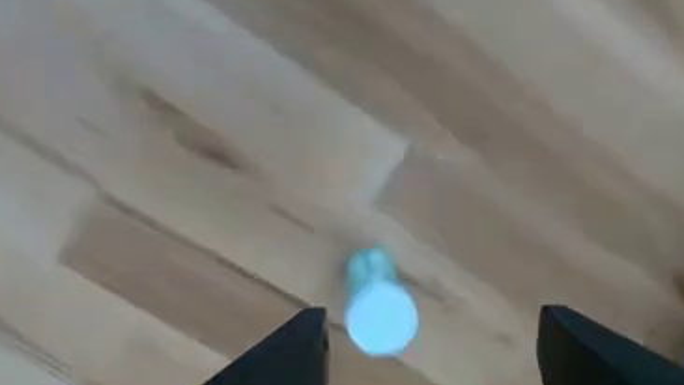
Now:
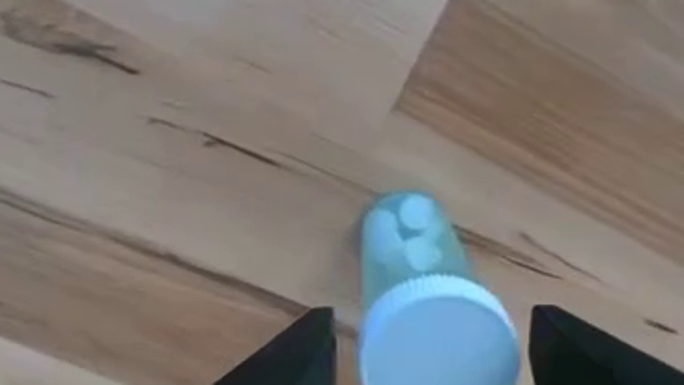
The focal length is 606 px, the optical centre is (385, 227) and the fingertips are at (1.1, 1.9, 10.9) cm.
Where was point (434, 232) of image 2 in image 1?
[385, 271]
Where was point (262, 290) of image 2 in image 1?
[288, 294]
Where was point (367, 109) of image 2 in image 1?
[358, 203]
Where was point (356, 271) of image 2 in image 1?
[341, 289]
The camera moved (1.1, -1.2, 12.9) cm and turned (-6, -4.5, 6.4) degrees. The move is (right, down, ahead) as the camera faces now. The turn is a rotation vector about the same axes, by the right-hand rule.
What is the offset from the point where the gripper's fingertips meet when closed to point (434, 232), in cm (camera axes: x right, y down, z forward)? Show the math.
Match in image 1: (385, 271)
Lens distortion: small, but the point shifts too little to triangulate reliably
Depth by eye ≈ 13.3 cm
Right of the camera = (x − centre x) × depth ÷ focal length = (434 − 385) × 13.3 ÷ 606 = 1.1 cm
Down from the camera = (y − centre y) × depth ÷ focal length = (232 − 227) × 13.3 ÷ 606 = 0.1 cm
From the fingertips = (right, down, depth) − fingertips = (1.1, 0.1, 13.3) − (1.1, 1.9, 10.9) = (0.0, -1.8, 2.4) cm
Is that point where the fingertips would close? no
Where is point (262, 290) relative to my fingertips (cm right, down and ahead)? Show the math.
Match in image 1: (288, 294)
Lens distortion: small
With the camera's turn undone = (288, 294) rotated by (6, 4.5, -6.4) degrees = (341, 238)
Disparity in x = 341 − 262 = 79 px
Pixels from centre = 341 − 385 = -44 px
Depth = (focal length × move right − pixels from centre × move ahead) ÷ disparity = (606 × 1.1 − (-44) × 12.9) ÷ 79 = (666.6 − (-567.6)) ÷ 79 = 1234.2 ÷ 79 = 15.6 cm
Right of the camera = (x − centre x) × depth ÷ focal length = (262 − 385) × 15.6 ÷ 606 = -3.2 cm
Down from the camera = (y − centre y) × depth ÷ focal length = (290 − 227) × 15.6 ÷ 606 = 1.6 cm
From the fingertips = (right, down, depth) − fingertips = (-3.2, 1.6, 15.6) − (1.1, 1.9, 10.9) = (-4.3, -0.3, 4.7) cm
Is that point where the fingertips would close? no
